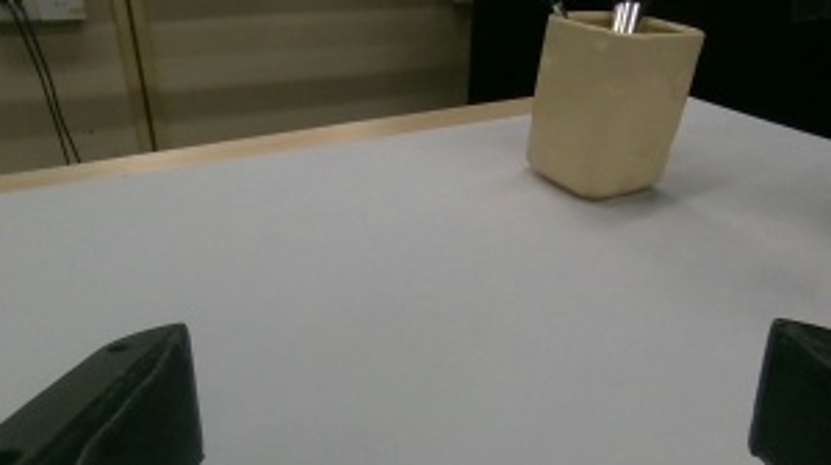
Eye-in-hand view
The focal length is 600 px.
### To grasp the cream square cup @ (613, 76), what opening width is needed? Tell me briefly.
9.8 cm wide.

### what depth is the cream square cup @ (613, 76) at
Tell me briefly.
Its depth is about 36.8 cm.

